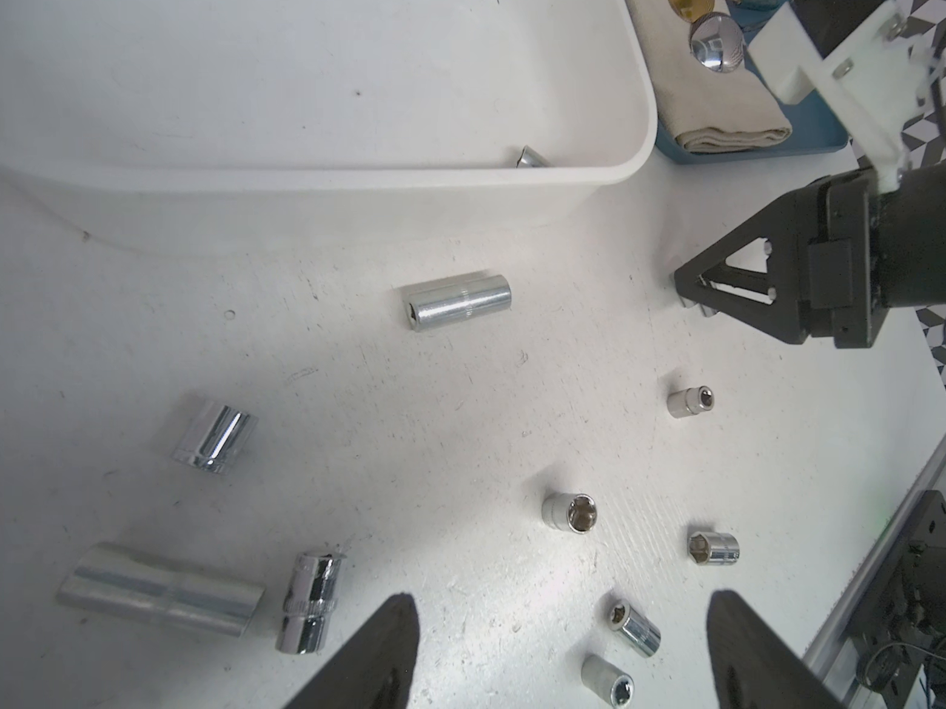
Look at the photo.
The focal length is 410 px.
Let me know the depth of the short socket @ (688, 402). (in centimetres)
Approximately 24.0 cm
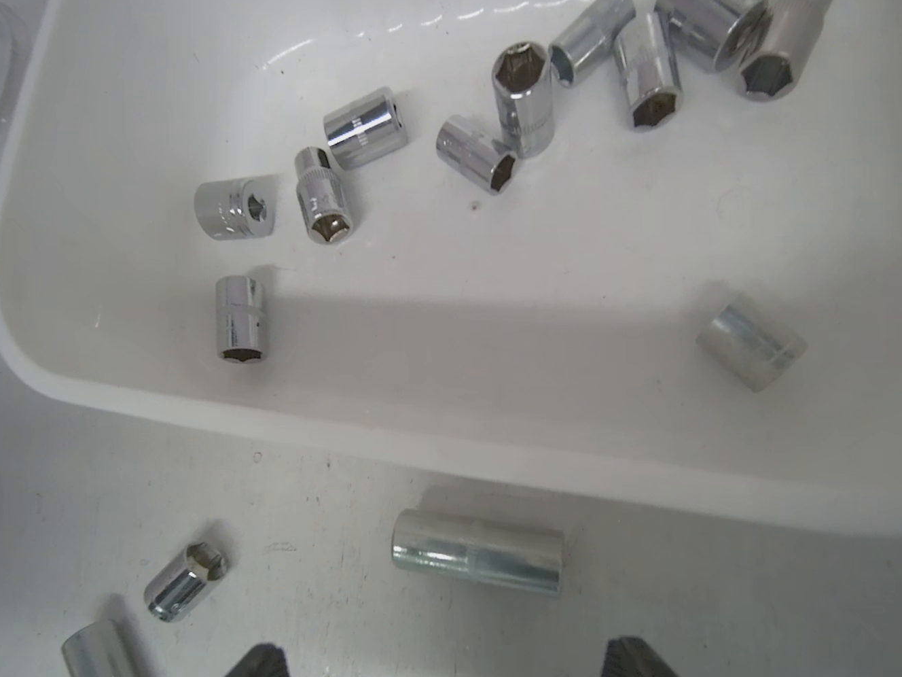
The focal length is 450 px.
Let me know the depth of the small chrome socket @ (584, 45). (in centimetres)
Approximately 14.3 cm
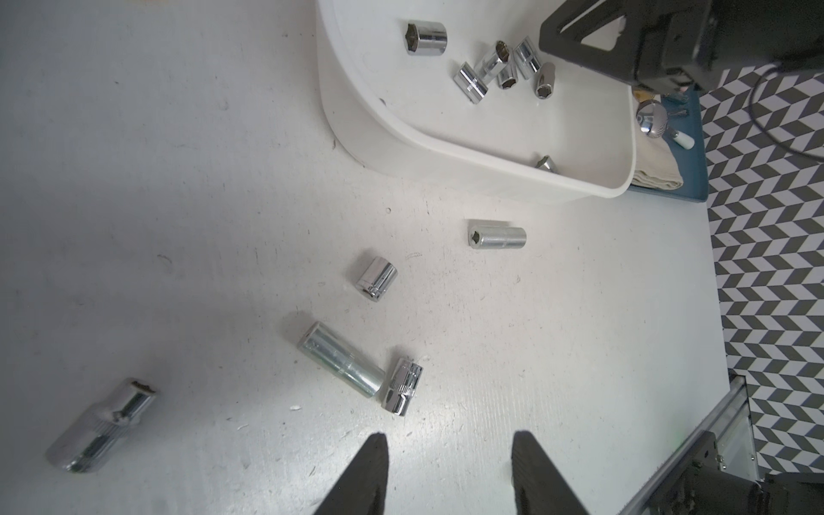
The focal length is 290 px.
Let me know the depth of the short socket @ (468, 81). (in centimetres)
Approximately 23.3 cm
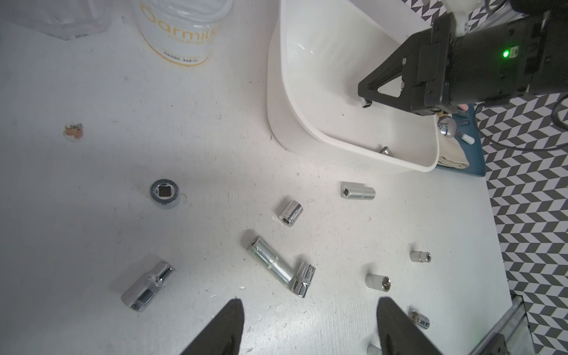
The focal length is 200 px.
Let me know the depth of the short socket @ (419, 256). (in centimetres)
Approximately 30.4 cm
